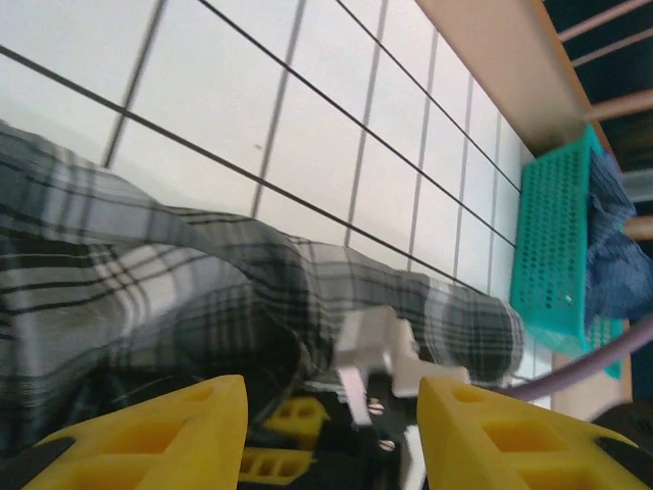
> Distance from camera: which is greater, point (422, 19) or point (374, 371)?
point (422, 19)
> Is point (38, 132) less than 30cm out from the lens? (Y/N)
Y
> What's the camera depth reading for point (500, 454) in cm? Just the number.
6
> Length of the straight line joining point (38, 132) and point (584, 147) in cm? Just the number.
67
> From this vantage point, how far off is point (158, 130) in cm? Just the number.
24
> camera to point (584, 147) distance pls
Give it in cm. Just the number.
60
> How far into the scene is point (38, 48), counting from the camera in cm? Just the number.
20
